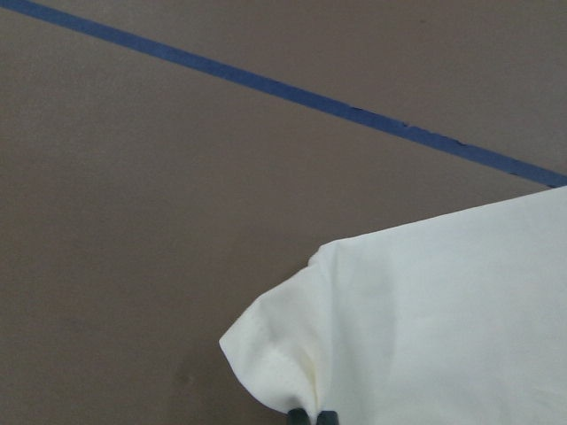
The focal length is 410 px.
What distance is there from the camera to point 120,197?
0.208m

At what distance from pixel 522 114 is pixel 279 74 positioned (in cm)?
14.2

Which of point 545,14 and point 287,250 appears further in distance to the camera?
point 545,14

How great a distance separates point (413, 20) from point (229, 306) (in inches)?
8.06

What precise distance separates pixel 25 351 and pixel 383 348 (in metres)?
0.161

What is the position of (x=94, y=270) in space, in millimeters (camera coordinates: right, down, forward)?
(-90, 26, 196)

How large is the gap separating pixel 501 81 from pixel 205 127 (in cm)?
17.6

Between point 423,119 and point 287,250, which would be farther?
point 423,119

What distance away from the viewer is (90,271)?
19.6 centimetres

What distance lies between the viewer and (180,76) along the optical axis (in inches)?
9.20

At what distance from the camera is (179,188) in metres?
0.212

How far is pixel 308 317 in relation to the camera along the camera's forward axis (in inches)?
6.72

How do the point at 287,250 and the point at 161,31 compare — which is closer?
the point at 287,250

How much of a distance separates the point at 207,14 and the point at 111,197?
0.127m

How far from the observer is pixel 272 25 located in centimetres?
24.9

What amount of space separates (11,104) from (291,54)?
0.516 feet

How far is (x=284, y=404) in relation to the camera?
0.514ft

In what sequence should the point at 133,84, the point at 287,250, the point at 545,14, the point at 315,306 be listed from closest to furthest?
the point at 315,306 < the point at 287,250 < the point at 133,84 < the point at 545,14

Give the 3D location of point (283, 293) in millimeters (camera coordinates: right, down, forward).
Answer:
(0, 33, 174)

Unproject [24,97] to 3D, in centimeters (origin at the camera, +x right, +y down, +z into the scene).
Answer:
(-14.2, -6.4, 22.4)

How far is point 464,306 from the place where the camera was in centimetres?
19.9

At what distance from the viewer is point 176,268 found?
198mm

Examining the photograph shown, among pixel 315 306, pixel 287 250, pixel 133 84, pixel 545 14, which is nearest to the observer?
pixel 315 306
